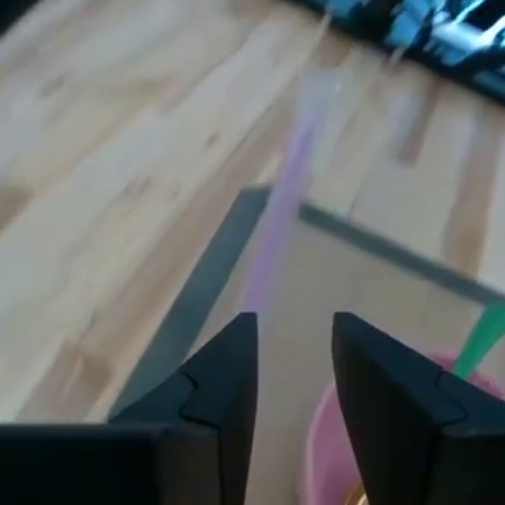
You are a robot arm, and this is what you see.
**how much distance between gripper fingers and the pink straw seen at (275, 239)**
It's 0.290 m.

